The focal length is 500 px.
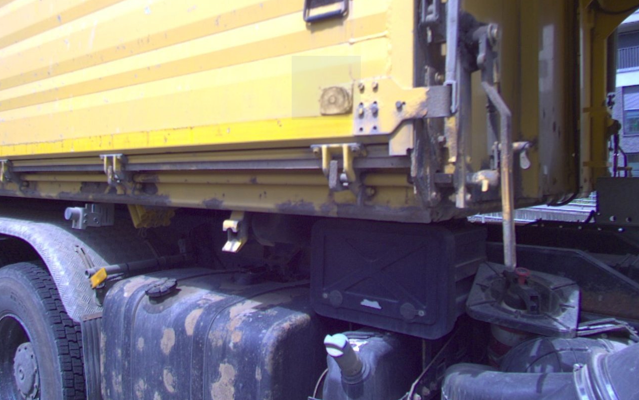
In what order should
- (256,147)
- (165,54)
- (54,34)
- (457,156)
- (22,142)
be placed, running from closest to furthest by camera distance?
(457,156), (256,147), (54,34), (165,54), (22,142)

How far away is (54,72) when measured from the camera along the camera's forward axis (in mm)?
1637

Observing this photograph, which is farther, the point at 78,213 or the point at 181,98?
the point at 78,213

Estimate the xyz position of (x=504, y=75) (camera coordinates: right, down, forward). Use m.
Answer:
(0.46, -0.31, 1.32)

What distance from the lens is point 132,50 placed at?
1.83 meters

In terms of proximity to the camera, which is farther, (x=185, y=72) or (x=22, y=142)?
(x=22, y=142)

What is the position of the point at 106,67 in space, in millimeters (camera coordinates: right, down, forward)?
(-856, -516, 1902)

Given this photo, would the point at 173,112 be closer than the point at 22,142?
Yes

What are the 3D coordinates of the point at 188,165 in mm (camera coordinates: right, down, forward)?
(-401, -104, 1496)

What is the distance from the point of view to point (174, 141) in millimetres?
1507

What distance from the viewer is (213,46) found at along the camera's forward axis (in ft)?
5.82

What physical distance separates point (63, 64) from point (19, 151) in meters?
1.14

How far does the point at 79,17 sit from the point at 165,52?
1.18 feet

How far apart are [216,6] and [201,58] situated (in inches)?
14.9

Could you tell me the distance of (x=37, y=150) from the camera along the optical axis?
87.2 inches

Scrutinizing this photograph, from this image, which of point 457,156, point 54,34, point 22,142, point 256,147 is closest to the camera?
point 457,156

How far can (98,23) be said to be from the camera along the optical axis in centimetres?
147

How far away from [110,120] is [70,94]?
0.90 feet

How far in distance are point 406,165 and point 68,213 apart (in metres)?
2.02

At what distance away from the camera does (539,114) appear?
127 centimetres

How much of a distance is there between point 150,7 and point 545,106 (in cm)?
114

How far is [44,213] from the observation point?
257 centimetres

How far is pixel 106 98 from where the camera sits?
191cm
